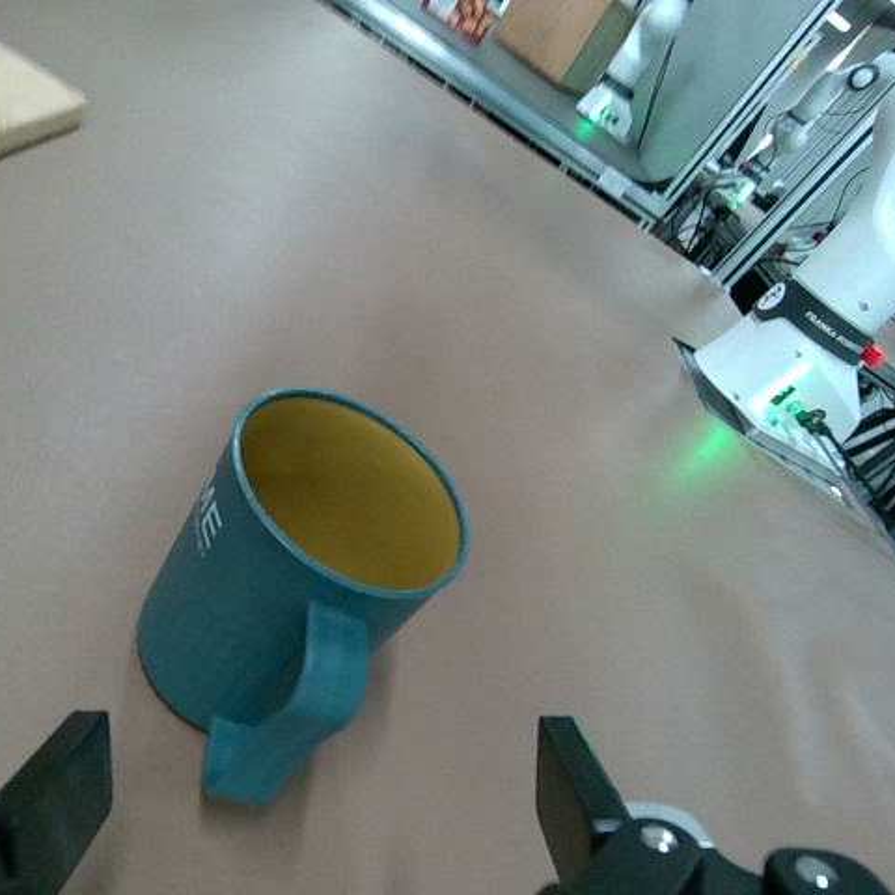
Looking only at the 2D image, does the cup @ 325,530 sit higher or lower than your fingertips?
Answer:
Higher
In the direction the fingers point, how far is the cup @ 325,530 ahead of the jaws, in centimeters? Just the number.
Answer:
10.0
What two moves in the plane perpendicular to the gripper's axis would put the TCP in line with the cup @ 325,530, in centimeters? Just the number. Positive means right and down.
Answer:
[-0.6, -2.6]
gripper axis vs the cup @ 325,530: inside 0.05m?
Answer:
Yes
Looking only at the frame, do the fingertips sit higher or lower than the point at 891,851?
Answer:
Higher
